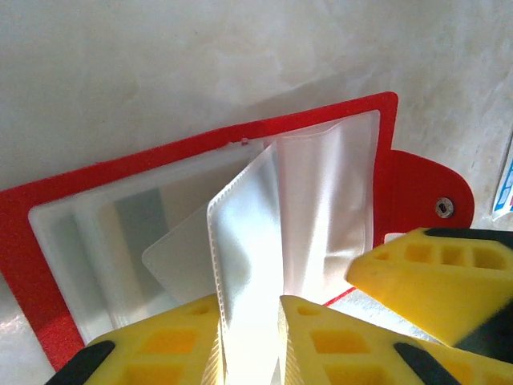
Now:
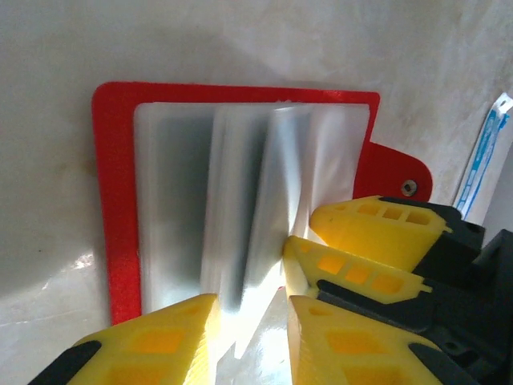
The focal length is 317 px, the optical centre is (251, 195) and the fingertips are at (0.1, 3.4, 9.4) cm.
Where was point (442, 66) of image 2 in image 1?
[460, 28]
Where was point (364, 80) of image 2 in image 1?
[349, 80]
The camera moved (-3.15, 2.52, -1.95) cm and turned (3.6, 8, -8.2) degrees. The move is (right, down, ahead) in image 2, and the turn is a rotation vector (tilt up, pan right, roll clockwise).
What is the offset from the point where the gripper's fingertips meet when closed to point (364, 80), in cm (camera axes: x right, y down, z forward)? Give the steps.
Same point in image 1: (349, 80)
Lens distortion: small
With the camera's turn undone = (349, 80) rotated by (-3.6, -8, 8.2) degrees = (314, 117)
Disparity in x = 314 − 364 = -50 px
Pixels from centre = 314 − 251 = 63 px
Depth = (focal length × move right − pixels from centre × move ahead) / disparity = (317 × (-3.15) − 63 × (-1.95)) / (-50) = (-998.55 − (-122.85)) / (-50) = -875.7 / (-50) = 17.5 cm
Right of the camera = (x − centre x) × depth / focal length = (364 − 251) × 17.5 / 317 = 6.2 cm
Down from the camera = (y − centre y) × depth / focal length = (80 − 195) × 17.5 / 317 = -6.3 cm
From the fingertips = (right, down, depth) − fingertips = (6.2, -6.3, 17.5) − (0.1, 3.4, 9.4) = (6.1, -9.7, 8.1) cm
Between the fingers? no
